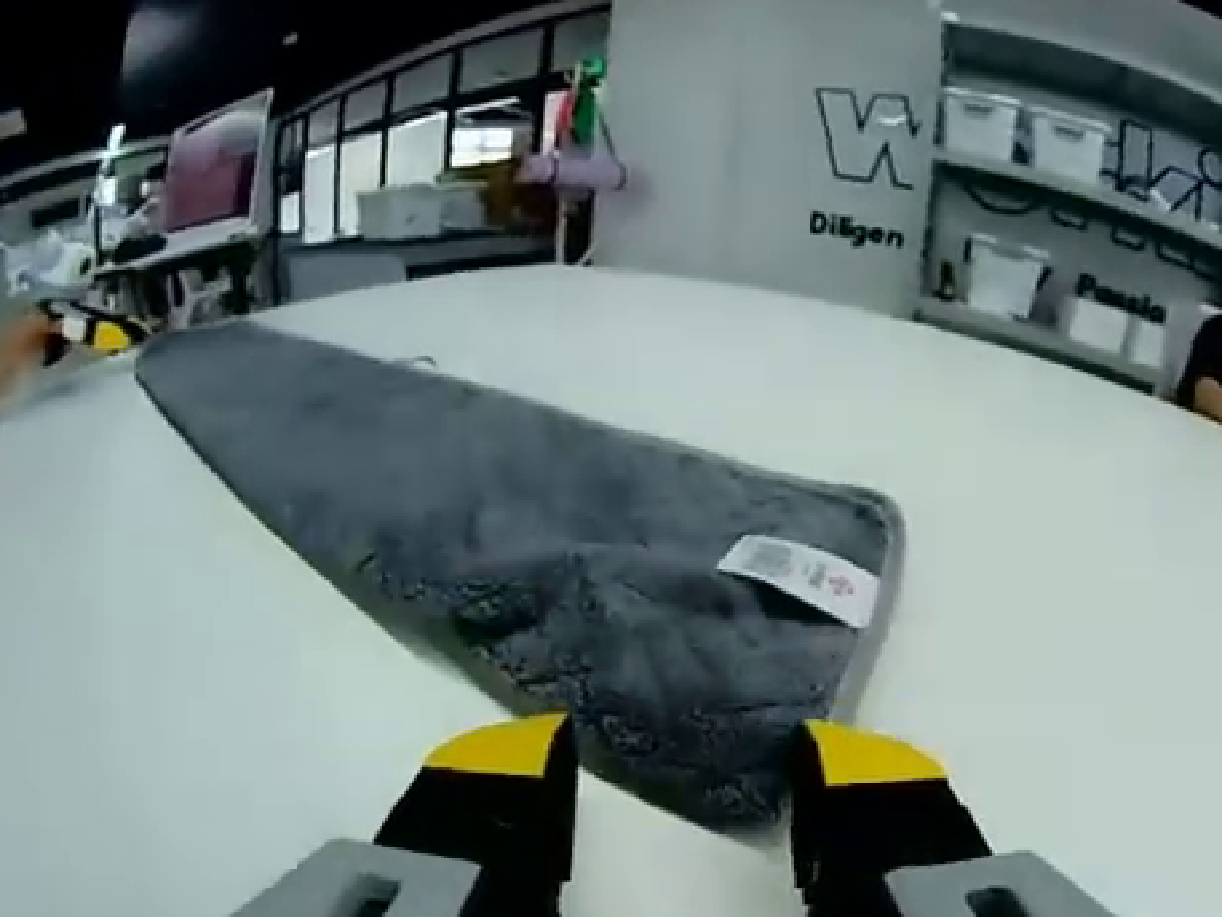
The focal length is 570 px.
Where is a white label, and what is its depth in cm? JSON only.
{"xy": [827, 581], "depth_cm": 18.3}
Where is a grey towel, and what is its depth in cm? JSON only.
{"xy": [546, 541], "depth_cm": 19.0}
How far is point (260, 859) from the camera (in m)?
0.08
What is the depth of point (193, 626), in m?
0.14
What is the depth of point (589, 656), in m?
0.15
